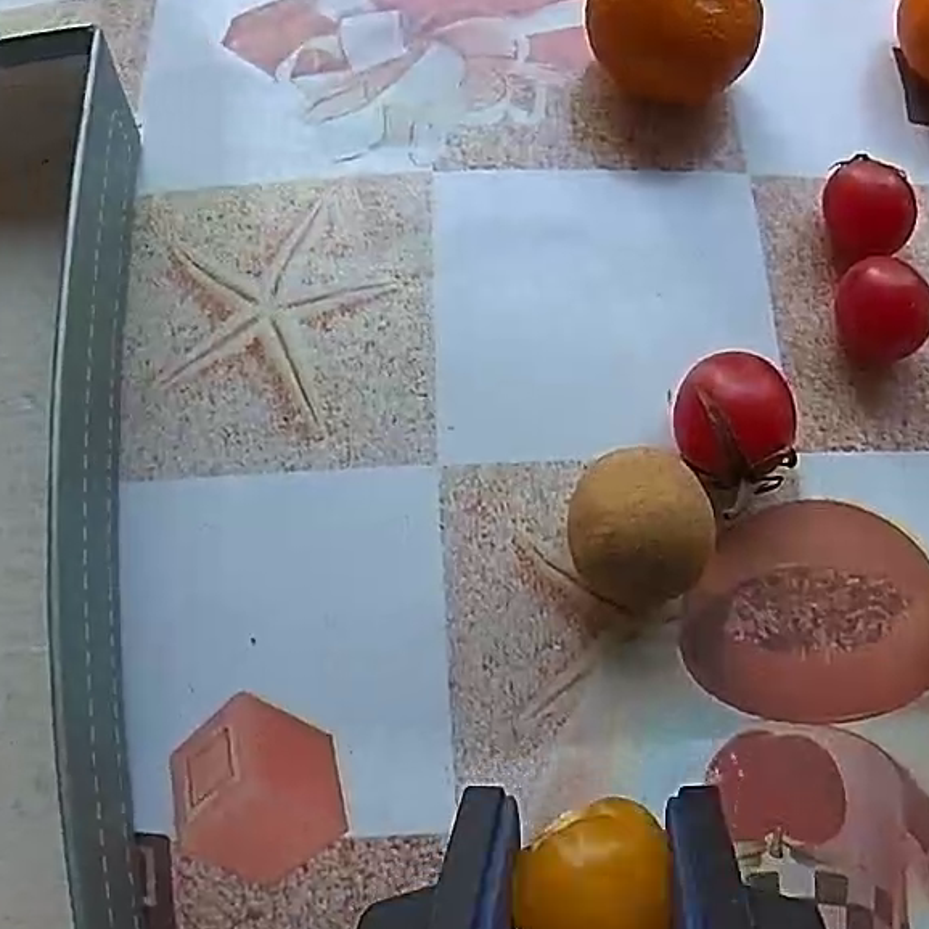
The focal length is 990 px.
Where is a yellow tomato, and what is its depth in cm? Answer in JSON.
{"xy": [597, 873], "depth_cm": 10.9}
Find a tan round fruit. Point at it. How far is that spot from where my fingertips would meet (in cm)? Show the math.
Where the fingertips would meet: at (591, 820), depth ≈ 13.1 cm
Tan round fruit: at (642, 526), depth ≈ 15.8 cm
Ahead = object depth − fingertip depth = 15.8 − 13.1 = 2.7 cm
Right of the fingertips ≈ 0.8 cm
Down from the fingertips ≈ -4.0 cm
Total distance = √(ahead² + right² + down²) = √(2.7² + 0.8² + (-4.0)²) = 4.9 cm
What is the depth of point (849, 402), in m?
0.19
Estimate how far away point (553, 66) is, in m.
0.20
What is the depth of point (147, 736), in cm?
16.0
